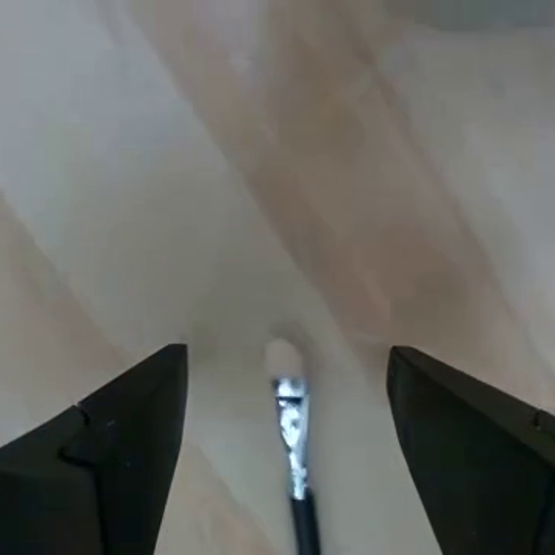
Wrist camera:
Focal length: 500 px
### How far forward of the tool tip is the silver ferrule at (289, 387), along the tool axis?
0.6 cm

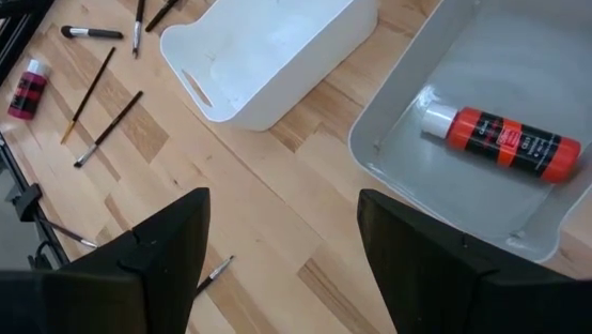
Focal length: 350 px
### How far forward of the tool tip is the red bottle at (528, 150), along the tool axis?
13.3 cm

